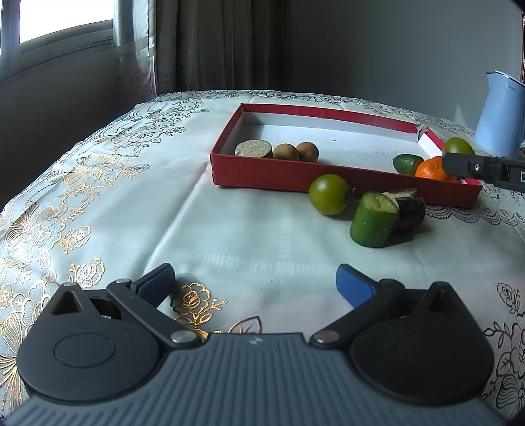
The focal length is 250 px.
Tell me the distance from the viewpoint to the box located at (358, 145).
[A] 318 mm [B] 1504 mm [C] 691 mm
A
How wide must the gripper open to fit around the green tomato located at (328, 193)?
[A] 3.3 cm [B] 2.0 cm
A
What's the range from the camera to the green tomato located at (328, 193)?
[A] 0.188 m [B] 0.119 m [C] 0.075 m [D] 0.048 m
A
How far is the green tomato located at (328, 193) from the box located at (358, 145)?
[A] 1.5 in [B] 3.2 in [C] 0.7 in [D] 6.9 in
D
